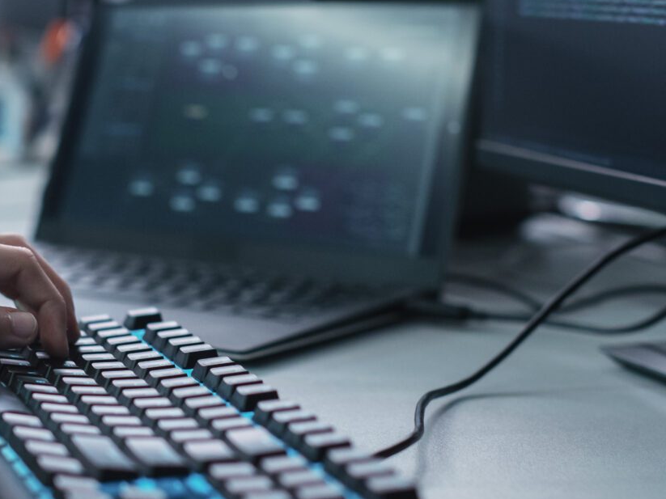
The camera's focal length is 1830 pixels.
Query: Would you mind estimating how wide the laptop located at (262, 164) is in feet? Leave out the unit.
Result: 1.0
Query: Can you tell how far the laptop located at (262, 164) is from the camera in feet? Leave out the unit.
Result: 4.4
